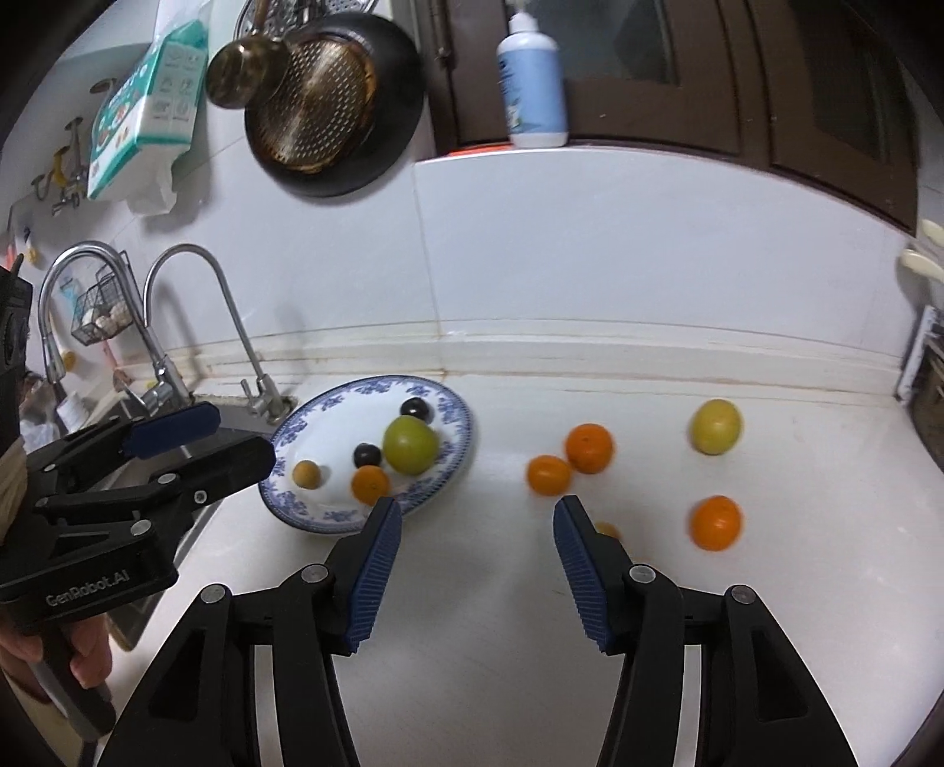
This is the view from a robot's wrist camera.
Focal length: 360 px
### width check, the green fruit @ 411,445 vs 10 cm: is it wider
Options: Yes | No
No

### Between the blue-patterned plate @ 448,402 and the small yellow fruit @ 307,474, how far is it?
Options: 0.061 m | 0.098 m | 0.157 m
0.157 m

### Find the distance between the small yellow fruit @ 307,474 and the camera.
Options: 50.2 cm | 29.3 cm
29.3 cm

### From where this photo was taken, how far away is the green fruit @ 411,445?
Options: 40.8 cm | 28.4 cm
28.4 cm

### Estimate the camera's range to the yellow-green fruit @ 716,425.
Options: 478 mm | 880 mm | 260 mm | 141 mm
260 mm

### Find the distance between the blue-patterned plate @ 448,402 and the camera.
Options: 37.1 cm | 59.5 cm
37.1 cm

